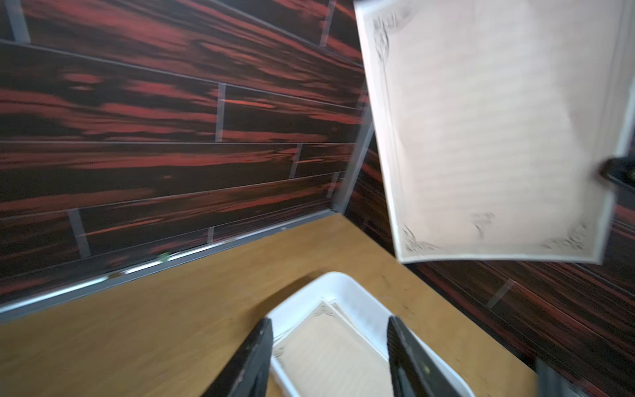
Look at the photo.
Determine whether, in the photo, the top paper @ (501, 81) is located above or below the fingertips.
Above
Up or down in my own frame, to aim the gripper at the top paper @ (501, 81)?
Up
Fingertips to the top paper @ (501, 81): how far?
About 22.3 centimeters
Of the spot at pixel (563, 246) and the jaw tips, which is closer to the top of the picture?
The spot at pixel (563, 246)
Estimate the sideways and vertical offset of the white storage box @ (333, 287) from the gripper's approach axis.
Right by 2.1 centimeters, down by 31.4 centimeters
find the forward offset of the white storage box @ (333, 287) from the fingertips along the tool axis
About 31.5 centimeters
